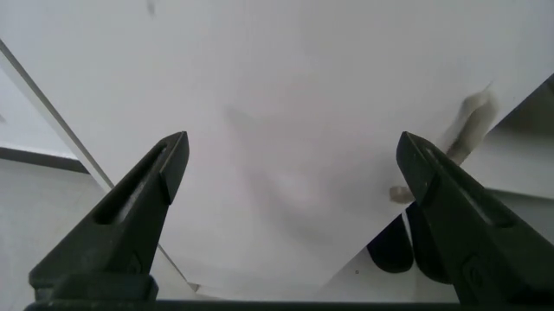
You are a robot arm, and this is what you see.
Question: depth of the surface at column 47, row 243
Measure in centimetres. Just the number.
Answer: 64.8

